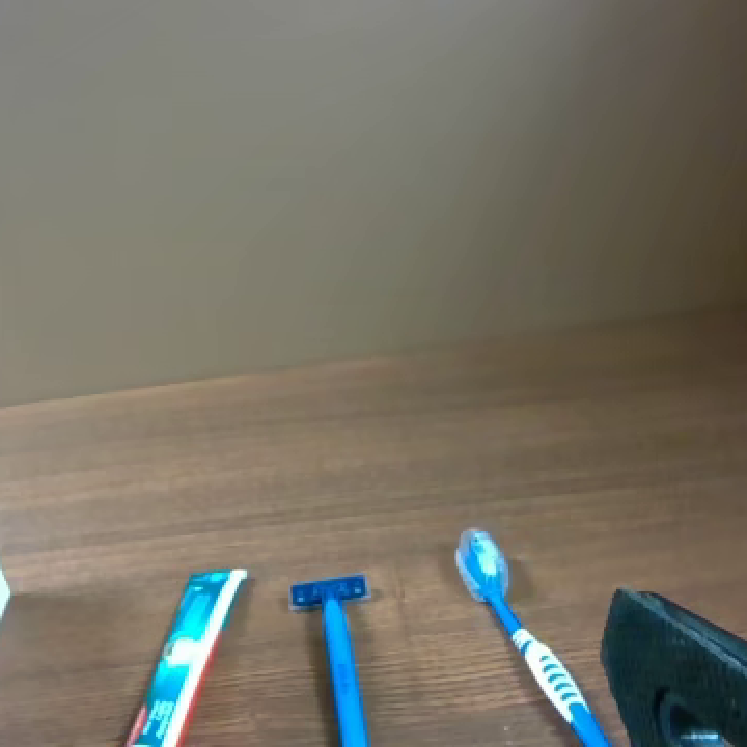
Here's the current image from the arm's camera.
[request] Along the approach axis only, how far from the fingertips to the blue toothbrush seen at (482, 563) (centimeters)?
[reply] 19.9 cm more.
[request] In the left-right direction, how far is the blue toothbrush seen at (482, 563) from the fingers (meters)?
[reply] I'd say 0.092 m to the right.
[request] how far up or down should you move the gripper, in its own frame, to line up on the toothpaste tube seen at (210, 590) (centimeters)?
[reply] Go 18.2 cm down.
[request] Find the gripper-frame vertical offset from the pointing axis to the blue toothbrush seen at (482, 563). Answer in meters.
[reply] You'd move 0.159 m down.
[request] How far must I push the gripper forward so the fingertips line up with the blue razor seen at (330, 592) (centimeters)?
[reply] Around 20.0 cm to go.
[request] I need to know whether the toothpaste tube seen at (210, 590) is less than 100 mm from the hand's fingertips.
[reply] No.
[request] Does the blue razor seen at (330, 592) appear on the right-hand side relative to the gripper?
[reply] Yes.
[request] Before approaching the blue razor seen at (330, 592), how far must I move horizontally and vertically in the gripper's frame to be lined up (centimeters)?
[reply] It's 1.5 cm to the right and 18.0 cm down.
